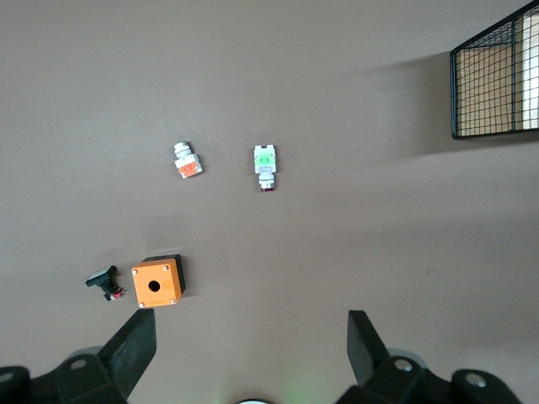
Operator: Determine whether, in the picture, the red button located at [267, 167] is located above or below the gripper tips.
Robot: Above
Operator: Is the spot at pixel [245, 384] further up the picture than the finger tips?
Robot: No
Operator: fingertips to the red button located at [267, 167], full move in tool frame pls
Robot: Right by 0.001 m, up by 0.094 m and forward by 0.431 m
